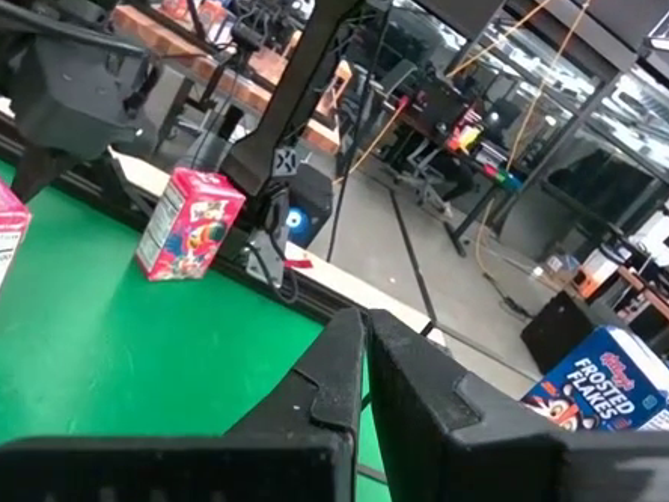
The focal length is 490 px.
**Is the spot at (528, 373) or is the spot at (33, 14) the farther one from the camera?**
spot at (528, 373)

**Compute the depth of the spot at (274, 282) in camera coordinates. Answer in cm.**
64.0

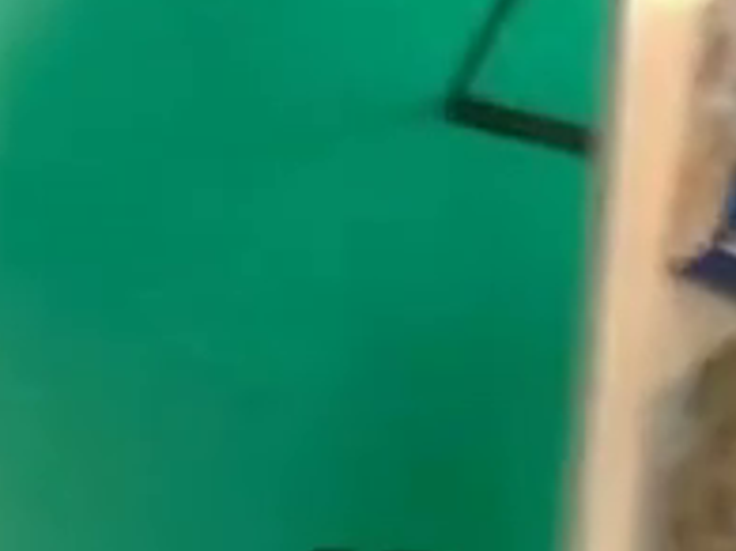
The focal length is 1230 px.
**Is the spot at (160, 477) or is the spot at (590, 43) the farther one from the camera?**
spot at (590, 43)

**Compute the depth of the spot at (552, 115) in camera coordinates. Answer in cm.**
44.7

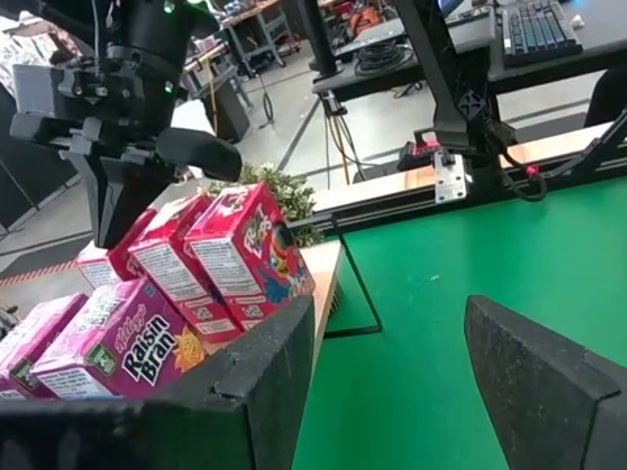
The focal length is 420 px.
**Is the spot at (21, 336) or is the spot at (167, 219) the farther one from the camera?**
spot at (167, 219)

**Compute the depth of the spot at (353, 45) in camera coordinates. Answer in cm.**
118.5

